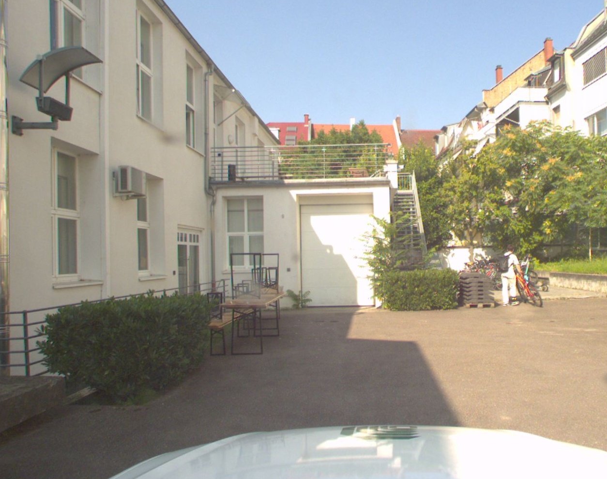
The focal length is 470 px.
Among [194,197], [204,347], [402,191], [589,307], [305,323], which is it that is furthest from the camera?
[402,191]

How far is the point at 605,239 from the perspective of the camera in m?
24.3

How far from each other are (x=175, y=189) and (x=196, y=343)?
7738 mm

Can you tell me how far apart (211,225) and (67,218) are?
20.8 ft

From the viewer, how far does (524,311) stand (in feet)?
37.8

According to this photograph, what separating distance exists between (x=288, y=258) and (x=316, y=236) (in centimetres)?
130

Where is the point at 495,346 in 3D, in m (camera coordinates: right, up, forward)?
(3.13, -1.72, 7.22)

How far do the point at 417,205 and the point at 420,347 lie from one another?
1435 cm

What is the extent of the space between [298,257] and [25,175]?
870cm

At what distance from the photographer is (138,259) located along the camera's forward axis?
11.1 m

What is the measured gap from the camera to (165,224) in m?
12.5

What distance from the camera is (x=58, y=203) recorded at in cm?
941

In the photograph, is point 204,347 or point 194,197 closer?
point 204,347

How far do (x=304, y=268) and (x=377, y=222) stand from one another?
2.92 meters

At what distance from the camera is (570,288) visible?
16.2m

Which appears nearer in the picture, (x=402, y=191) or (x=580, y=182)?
(x=580, y=182)

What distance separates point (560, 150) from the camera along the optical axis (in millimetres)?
20198

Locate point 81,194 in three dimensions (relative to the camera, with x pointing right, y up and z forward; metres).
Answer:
(-4.11, 0.84, 9.66)

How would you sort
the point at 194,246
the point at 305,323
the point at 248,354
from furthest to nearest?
the point at 194,246
the point at 305,323
the point at 248,354

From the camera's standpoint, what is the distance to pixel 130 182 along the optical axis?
1000cm

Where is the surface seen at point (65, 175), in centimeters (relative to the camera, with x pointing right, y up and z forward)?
(-444, 119, 976)

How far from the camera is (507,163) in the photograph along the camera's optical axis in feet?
67.8

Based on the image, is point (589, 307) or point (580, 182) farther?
point (580, 182)
